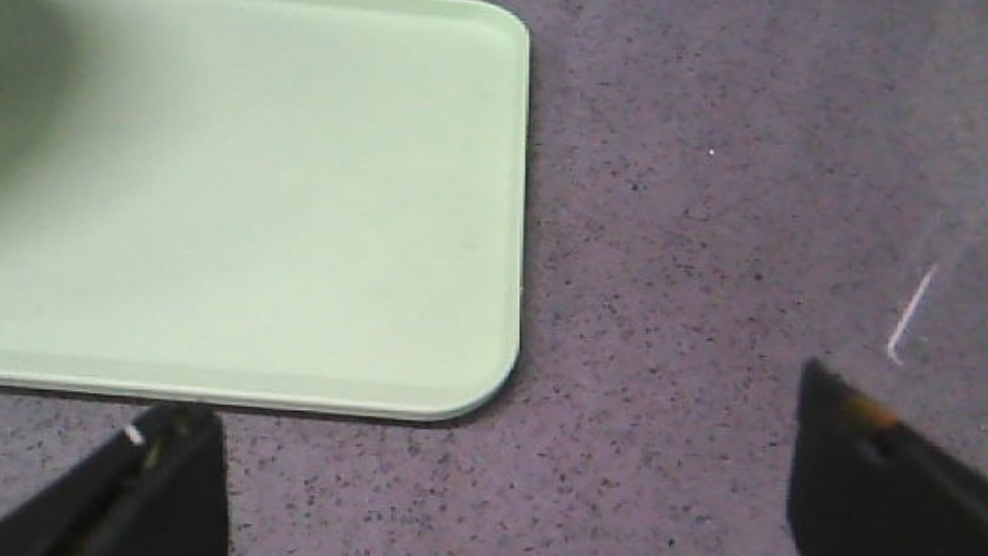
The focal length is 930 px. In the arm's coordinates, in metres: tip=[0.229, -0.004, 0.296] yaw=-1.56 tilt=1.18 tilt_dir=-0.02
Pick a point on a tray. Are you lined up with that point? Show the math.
Tray: pixel (172, 182)
Where the gripper would land if lowered vertically: below the image
Error right in the image ≈ -0.129 m
Error up in the image ≈ 0.240 m
Image right, in the arm's axes = (cos(yaw), sin(yaw)) = (cos(-1.56), sin(-1.56)) = (0.011, -1.000)
Image up, in the arm's axes = (-sin(yaw), cos(yaw)) = (1.000, 0.011)
Move = error right × image right + error up × image up = -0.129 × (0.011, -1.000) + 0.240 × (1.000, 0.011) = (0.239, 0.132) m
Goal = tip + move = (0.229, -0.004) + (0.239, 0.132) = (0.468, 0.128) m
Length of the move = √(0.239² + 0.132²) = 0.273 m
Lined up (within 0.02 m)? 0.273 ≥ 0.02, so no
